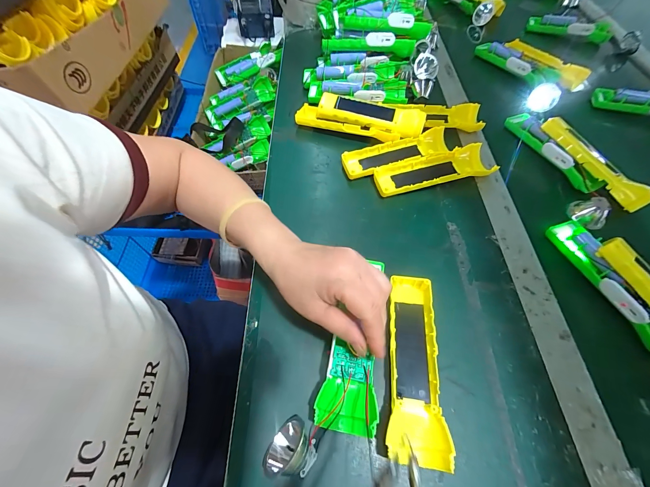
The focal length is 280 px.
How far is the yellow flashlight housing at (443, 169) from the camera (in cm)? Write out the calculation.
Endpoints: (380, 195), (497, 165)
True size ≈ 16.8 cm
Size in the image = √((497 - 380)² + (195 - 165)²) = 121 px
Depth = focal length · true size / size in the image = 280 · 16.8 / 121 = 38.9 cm
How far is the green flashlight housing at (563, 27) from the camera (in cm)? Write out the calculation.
Endpoints: (528, 20), (612, 35)
True size ≈ 19.3 cm
Size in the image = √((612 - 528)² + (35 - 20)²) = 85 px
Depth = focal length · true size / size in the image = 280 · 19.3 / 85 = 63.6 cm
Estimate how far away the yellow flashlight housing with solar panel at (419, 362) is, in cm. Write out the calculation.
Endpoints: (426, 279), (421, 467)
True size ≈ 18.2 cm
Size in the image = √((426 - 421)² + (467 - 279)²) = 188 px
Depth = focal length · true size / size in the image = 280 · 18.2 / 188 = 27.1 cm
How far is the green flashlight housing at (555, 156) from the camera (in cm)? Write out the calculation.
Endpoints: (512, 116), (597, 190)
True size ≈ 16.9 cm
Size in the image = √((597 - 512)² + (190 - 116)²) = 113 px
Depth = focal length · true size / size in the image = 280 · 16.9 / 113 = 41.9 cm
